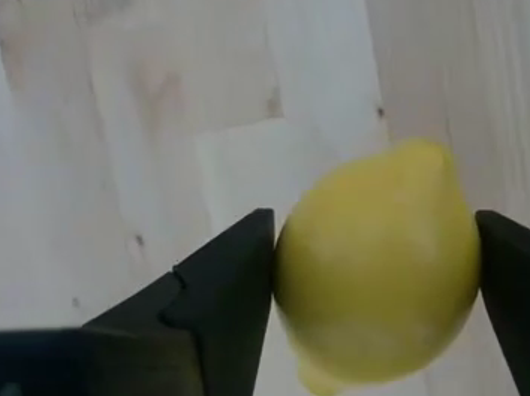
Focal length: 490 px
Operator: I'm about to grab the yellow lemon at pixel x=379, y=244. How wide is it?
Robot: 40 mm
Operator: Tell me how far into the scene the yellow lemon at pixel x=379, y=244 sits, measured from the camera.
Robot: 84 mm
